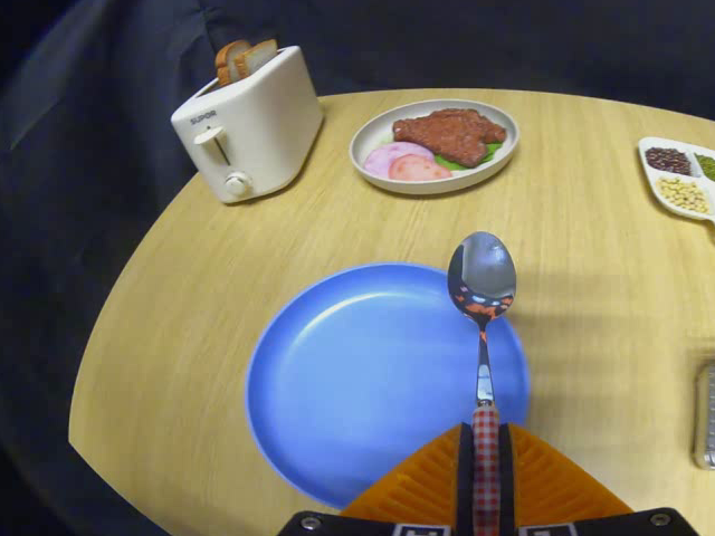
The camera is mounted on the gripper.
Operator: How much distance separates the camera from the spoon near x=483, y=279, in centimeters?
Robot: In camera coordinates, the spoon near x=483, y=279 has a depth of 18.0 centimeters.
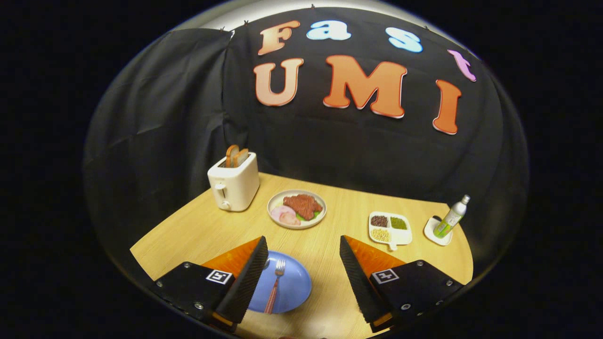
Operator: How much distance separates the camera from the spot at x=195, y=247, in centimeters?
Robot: In camera coordinates, the spot at x=195, y=247 has a depth of 30.8 centimeters.
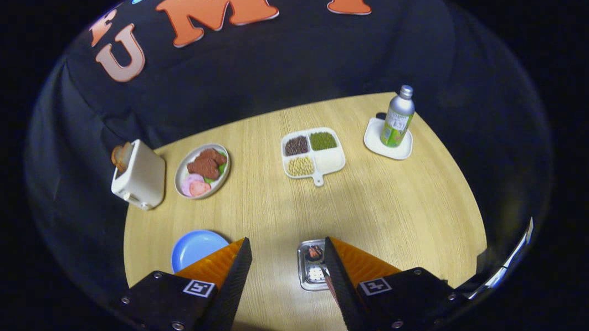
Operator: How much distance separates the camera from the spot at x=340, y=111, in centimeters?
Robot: In camera coordinates, the spot at x=340, y=111 has a depth of 56.6 centimeters.
